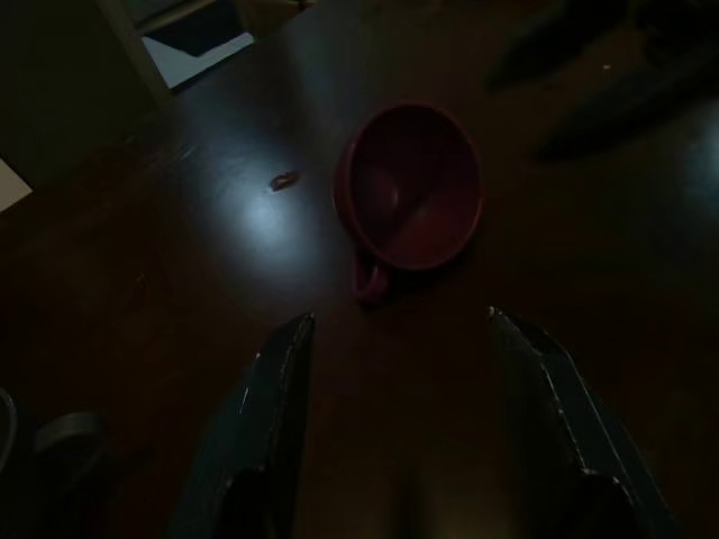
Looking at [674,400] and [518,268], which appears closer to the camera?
[674,400]

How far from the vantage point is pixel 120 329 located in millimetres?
280

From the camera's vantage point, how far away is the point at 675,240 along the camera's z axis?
0.760 feet

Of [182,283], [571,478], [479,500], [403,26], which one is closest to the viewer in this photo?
[571,478]

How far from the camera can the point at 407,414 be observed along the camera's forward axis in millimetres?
202

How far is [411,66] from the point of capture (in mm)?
435

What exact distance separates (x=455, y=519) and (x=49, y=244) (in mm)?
366

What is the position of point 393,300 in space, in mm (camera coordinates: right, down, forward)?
(17, 18, 246)

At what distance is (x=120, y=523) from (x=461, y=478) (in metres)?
0.145

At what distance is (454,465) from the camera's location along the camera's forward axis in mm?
184

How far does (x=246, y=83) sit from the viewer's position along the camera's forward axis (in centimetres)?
48.9

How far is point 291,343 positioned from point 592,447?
0.055m

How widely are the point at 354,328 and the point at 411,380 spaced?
43 millimetres

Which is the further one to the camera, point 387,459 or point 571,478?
point 387,459

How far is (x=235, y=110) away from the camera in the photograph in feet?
1.486

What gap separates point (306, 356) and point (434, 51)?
1.392ft

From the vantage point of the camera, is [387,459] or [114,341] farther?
[114,341]

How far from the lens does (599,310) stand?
21.6cm

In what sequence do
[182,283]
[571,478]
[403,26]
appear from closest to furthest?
1. [571,478]
2. [182,283]
3. [403,26]

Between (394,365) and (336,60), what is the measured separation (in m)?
0.376

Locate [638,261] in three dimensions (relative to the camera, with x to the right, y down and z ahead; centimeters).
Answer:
(13.9, -0.3, 22.9)

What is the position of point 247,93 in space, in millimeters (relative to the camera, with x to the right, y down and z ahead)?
(-119, -179, 472)

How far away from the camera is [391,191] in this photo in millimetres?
268
